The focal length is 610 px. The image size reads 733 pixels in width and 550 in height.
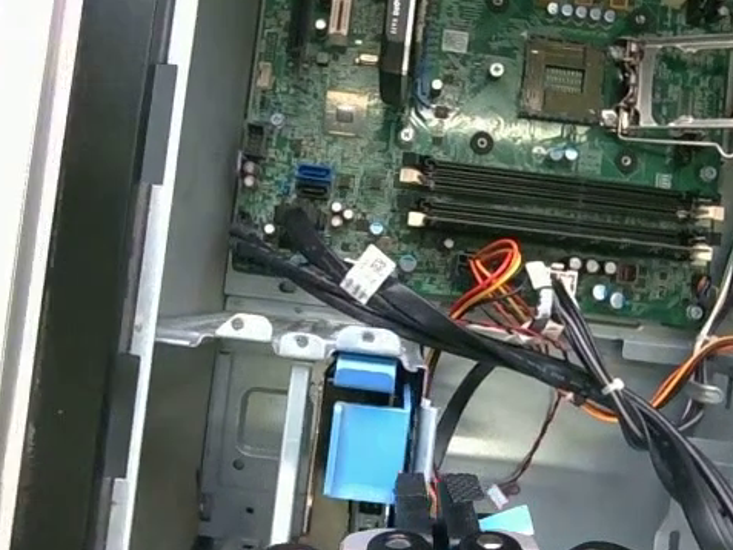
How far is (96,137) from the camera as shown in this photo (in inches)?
6.10

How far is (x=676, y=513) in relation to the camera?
0.849ft

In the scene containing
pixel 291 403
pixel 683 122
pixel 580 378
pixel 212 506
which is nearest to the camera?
pixel 291 403

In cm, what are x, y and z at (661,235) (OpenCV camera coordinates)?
(14.6, -1.9, 29.5)

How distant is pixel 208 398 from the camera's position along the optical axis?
12.45 inches

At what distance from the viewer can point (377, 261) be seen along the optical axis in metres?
0.234

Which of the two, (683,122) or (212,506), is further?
(212,506)

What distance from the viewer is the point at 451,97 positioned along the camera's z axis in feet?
1.016

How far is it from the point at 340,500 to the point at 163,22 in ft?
0.450

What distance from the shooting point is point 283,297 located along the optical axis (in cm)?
31.9

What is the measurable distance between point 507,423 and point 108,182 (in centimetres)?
24.1

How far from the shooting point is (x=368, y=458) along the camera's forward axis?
16.8 centimetres

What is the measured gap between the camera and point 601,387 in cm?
24.7

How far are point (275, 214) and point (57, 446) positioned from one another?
148mm

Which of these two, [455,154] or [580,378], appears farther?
[455,154]

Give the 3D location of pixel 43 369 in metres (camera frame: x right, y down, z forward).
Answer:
(-0.080, 0.023, 0.154)

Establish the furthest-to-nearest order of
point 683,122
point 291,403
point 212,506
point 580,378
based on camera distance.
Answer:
point 212,506, point 683,122, point 580,378, point 291,403

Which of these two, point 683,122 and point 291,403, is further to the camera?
point 683,122

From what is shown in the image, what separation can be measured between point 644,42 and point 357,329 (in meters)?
0.237

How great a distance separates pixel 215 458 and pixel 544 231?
0.203 m

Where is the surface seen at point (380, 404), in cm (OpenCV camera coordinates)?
(0.4, 3.6, 17.1)

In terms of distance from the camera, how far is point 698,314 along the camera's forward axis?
30.0cm

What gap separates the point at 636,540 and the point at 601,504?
0.027 metres
